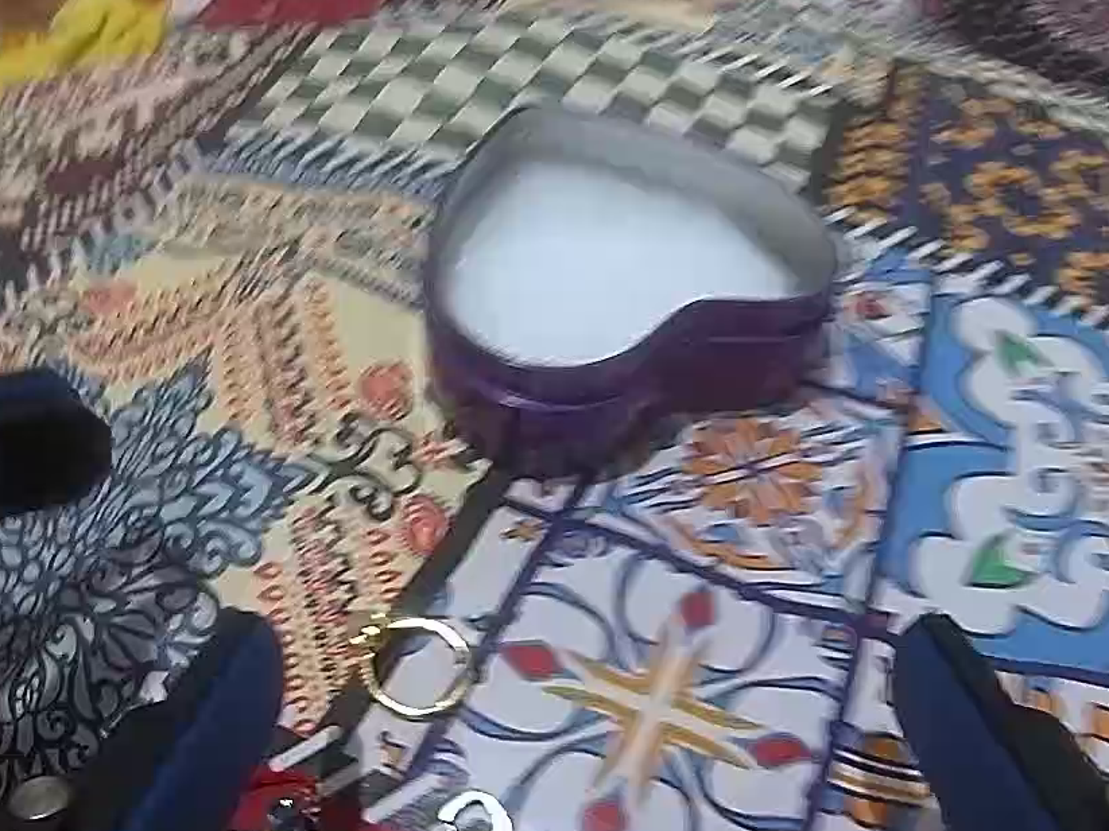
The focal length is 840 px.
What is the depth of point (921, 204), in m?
0.25
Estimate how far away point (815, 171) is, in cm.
25.9
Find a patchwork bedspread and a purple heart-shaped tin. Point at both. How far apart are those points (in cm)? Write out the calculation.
Patchwork bedspread: at (1059, 430), depth ≈ 19.6 cm
Purple heart-shaped tin: at (617, 278), depth ≈ 19.5 cm
Difference across the image ≈ 12.4 cm
Depth difference = 19.6 - 19.5 = 0.1 cm
Straight-line distance = √(difference across the image² + depth difference²) = √(12.4² + 0.1²) = 12.4 cm
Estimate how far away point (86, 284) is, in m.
0.23
